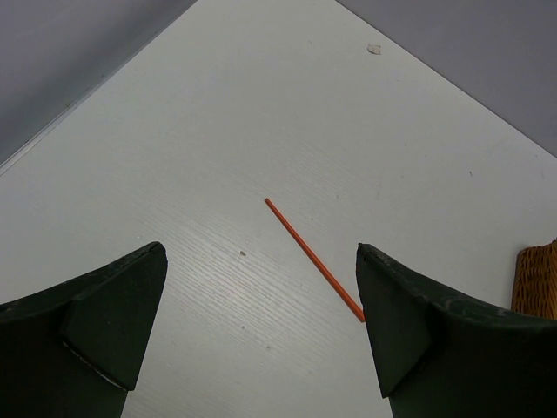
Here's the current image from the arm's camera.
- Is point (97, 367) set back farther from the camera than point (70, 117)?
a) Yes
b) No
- b)
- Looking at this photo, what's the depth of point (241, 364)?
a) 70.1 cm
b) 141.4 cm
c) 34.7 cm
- c)
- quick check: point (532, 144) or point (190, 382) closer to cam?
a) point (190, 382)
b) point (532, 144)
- a)
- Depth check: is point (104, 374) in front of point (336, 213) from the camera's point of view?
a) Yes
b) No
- a)
